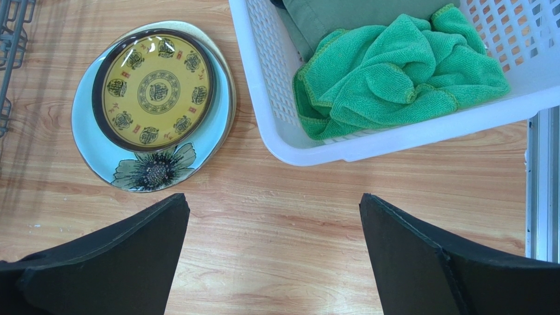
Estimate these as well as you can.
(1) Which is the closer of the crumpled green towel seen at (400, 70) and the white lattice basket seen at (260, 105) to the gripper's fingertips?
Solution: white lattice basket
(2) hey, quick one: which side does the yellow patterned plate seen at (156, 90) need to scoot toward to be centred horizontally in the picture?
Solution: right
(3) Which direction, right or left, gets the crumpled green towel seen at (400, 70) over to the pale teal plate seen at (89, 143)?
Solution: left
